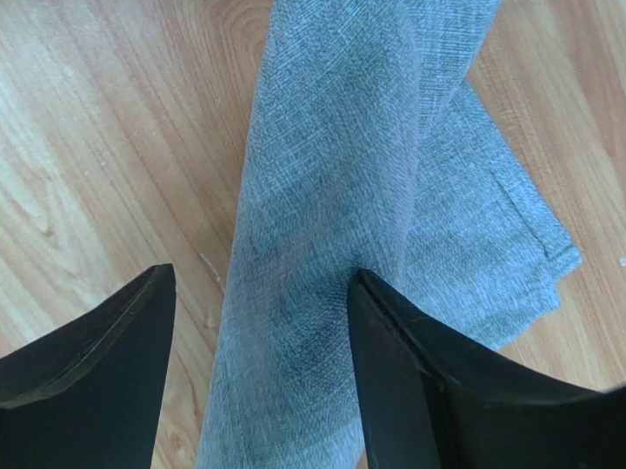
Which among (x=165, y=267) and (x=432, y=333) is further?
(x=165, y=267)

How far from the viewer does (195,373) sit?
194mm

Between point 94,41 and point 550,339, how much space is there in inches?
7.62

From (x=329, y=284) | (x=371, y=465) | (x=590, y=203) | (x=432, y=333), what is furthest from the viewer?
(x=590, y=203)

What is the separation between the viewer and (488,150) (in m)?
0.19

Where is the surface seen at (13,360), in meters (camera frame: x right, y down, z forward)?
(-0.047, 0.020, 0.085)

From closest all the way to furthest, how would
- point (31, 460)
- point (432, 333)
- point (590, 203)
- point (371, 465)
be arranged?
point (31, 460) < point (432, 333) < point (371, 465) < point (590, 203)

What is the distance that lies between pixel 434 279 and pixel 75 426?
0.477ft

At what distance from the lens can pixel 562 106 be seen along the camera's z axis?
0.650 ft

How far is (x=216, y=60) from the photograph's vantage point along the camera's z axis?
0.17m

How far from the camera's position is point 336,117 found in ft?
0.46

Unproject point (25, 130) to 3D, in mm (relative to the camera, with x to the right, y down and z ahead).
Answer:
(-86, -31, 160)

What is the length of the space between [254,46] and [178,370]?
0.364ft

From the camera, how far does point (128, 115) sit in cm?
16.6

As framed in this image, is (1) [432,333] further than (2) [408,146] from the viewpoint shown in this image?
No

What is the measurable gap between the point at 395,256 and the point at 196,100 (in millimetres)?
76

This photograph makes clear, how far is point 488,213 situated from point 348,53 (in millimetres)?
89

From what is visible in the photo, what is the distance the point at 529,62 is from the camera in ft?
0.63

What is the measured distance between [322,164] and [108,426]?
8.0cm

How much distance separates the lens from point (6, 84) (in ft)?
0.51

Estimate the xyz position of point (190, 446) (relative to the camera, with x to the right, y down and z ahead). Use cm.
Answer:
(-4.4, 7.7, 20.1)

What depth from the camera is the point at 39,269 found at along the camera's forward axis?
0.564ft
